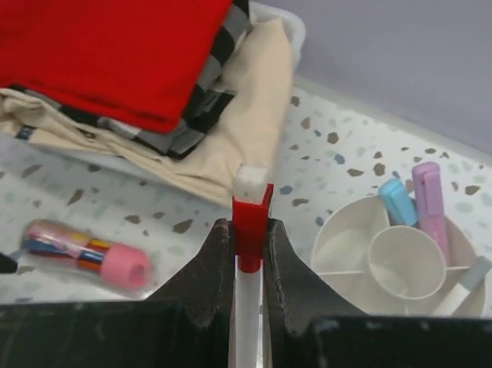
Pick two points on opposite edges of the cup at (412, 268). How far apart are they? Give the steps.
True size ≈ 6.3 cm
Edges: (377, 234), (435, 291)
Size in pixels = √((435 - 377)² + (291 - 234)²) = 81 px
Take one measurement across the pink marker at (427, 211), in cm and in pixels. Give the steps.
True size ≈ 2.2 cm
Edges: (417, 213), (443, 210)
Size in pixels = √((443 - 417)² + (213 - 210)²) = 26 px
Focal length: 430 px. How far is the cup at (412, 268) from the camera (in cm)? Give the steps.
Distance from the camera = focal length · true size / size in pixels = 430 · 6.3 / 81 = 33.4 cm
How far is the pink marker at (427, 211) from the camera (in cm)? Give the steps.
Distance from the camera = focal length · true size / size in pixels = 430 · 2.2 / 26 = 36.4 cm
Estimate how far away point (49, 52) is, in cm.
41.6
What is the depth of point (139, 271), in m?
0.430
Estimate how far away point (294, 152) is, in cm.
53.9
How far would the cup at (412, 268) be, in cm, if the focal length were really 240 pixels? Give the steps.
Distance from the camera = focal length · true size / size in pixels = 240 · 6.3 / 81 = 18.7 cm
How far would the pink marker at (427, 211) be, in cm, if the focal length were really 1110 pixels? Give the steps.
Distance from the camera = focal length · true size / size in pixels = 1110 · 2.2 / 26 = 93.9 cm
